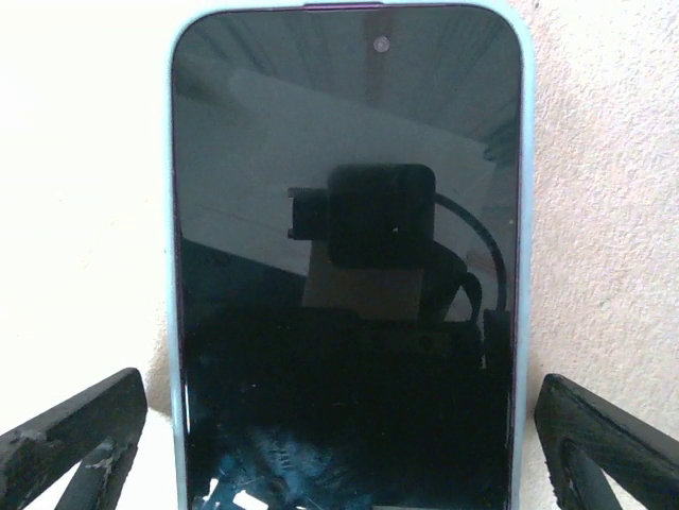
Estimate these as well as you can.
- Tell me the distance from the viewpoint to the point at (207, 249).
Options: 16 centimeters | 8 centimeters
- 8 centimeters
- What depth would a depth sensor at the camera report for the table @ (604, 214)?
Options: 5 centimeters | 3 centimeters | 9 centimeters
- 9 centimeters
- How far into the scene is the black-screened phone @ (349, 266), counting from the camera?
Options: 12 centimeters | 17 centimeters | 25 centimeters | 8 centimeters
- 8 centimeters
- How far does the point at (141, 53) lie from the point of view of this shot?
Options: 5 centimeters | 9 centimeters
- 9 centimeters
